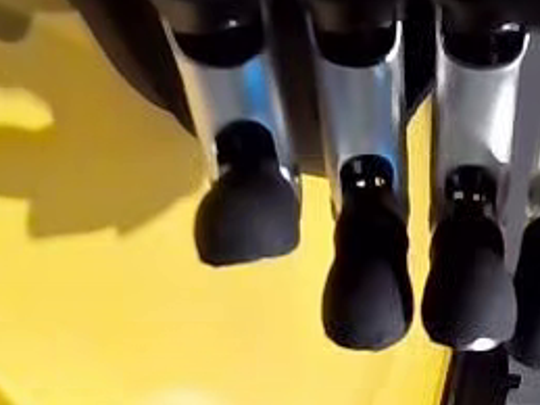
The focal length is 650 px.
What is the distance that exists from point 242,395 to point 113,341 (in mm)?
64

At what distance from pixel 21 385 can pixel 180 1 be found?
3.24 inches

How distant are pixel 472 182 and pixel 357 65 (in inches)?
1.12

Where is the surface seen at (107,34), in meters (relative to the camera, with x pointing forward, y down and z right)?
(0.148, -0.032, -0.031)

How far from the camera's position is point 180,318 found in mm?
183

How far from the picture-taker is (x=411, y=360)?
39.2 centimetres

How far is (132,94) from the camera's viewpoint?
0.158 meters

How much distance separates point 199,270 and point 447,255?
0.324 ft

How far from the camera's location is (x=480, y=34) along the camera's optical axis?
0.098m

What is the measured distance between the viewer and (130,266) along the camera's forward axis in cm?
16.3

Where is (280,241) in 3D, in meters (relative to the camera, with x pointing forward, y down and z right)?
(0.120, 0.007, 0.002)

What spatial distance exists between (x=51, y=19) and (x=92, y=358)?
2.74 inches

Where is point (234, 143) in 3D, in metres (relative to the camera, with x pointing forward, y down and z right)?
(0.119, -0.010, -0.005)

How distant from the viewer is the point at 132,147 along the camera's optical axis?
159mm

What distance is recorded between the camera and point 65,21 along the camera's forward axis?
0.468 ft

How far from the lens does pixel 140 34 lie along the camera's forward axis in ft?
0.480

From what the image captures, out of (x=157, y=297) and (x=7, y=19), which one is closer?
(x=7, y=19)

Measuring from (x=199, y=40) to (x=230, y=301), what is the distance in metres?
0.111

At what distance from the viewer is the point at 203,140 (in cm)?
12.3

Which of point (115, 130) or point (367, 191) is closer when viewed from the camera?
point (367, 191)
